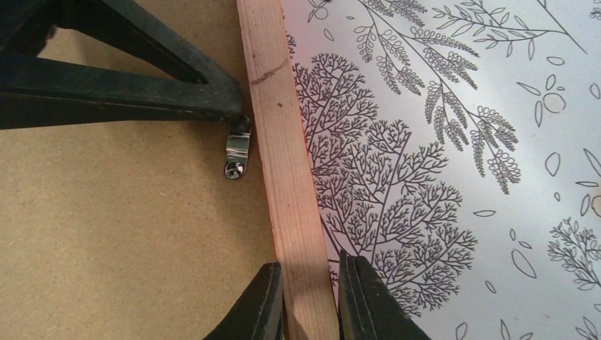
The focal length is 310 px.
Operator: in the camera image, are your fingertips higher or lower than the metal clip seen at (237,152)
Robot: lower
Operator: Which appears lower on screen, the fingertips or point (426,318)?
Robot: point (426,318)
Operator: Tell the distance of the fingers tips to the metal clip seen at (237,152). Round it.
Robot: 2 inches
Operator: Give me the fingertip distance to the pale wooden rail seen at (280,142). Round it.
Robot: 2 inches
